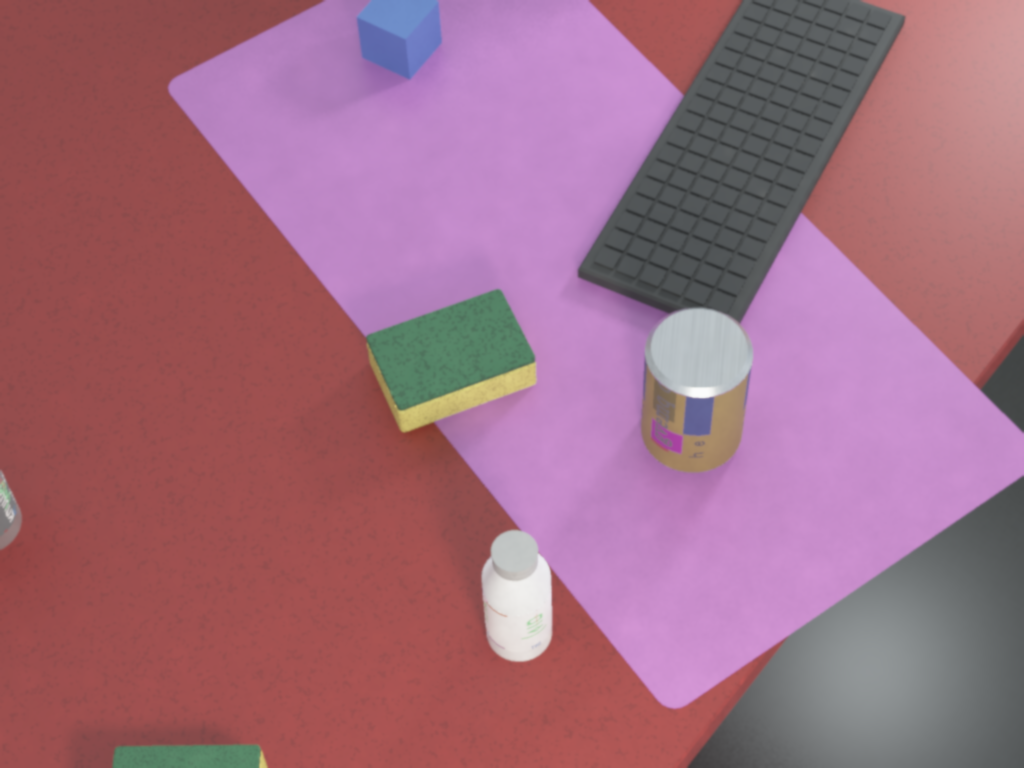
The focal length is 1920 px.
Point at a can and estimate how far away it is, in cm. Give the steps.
Position in the image: (695, 389)
Opposite edges: (643, 387), (747, 393)
Size in the image = sqrt((747 - 643)^2 + (393 - 387)^2) = 104 px
Physical size: about 7.1 cm
Distance from the camera = focal length * physical size / size in the image = 1920 * 7.1 / 104 = 131.1 cm
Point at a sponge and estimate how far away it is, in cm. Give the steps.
Position in the image: (451, 359)
Opposite edges: (380, 385), (523, 333)
Size in the image = sqrt((523 - 380)^2 + (385 - 333)^2) = 152 px
Physical size: about 11.2 cm
Distance from the camera = focal length * physical size / size in the image = 1920 * 11.2 / 152 = 141.5 cm
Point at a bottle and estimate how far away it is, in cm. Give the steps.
Position in the image: (517, 597)
Opposite edges: (483, 596), (550, 594)
Size in the image = sqrt((550 - 483)^2 + (596 - 594)^2) = 67 px
Physical size: about 4.4 cm
Distance from the camera = focal length * physical size / size in the image = 1920 * 4.4 / 67 = 126.1 cm
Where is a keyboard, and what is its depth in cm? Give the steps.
Position in the image: (741, 155)
Opposite edges: (675, 110), (814, 186)
Size in the image = sqrt((814 - 675)^2 + (186 - 110)^2) = 158 px
Physical size: about 13.2 cm
Distance from the camera = focal length * physical size / size in the image = 1920 * 13.2 / 158 = 160.4 cm
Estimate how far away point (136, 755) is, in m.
1.24
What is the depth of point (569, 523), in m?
1.37
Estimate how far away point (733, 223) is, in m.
1.49
